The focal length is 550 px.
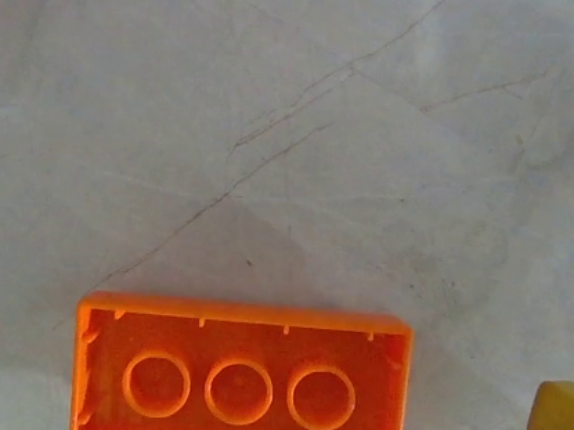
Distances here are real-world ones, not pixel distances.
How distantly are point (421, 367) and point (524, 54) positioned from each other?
0.07 meters

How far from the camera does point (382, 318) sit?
4.41 inches

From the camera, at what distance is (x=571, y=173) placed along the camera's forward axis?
0.12 metres

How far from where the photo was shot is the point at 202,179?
114 millimetres

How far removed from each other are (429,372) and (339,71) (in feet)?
0.22

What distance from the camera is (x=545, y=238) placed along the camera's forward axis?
0.12 metres

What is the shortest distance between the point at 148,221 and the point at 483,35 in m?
0.08

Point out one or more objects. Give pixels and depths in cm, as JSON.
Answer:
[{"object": "upside-down orange brick", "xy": [239, 391], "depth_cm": 10.7}]

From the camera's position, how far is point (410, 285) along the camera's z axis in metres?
0.12

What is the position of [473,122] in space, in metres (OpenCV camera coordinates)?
(0.039, -0.020, 0.116)

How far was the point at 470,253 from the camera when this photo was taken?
11.8cm

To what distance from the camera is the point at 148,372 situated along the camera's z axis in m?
0.11

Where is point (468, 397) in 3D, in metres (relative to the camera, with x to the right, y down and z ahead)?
(0.039, 0.040, 0.120)

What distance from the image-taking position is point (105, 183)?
113 mm

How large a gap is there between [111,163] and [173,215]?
17 mm
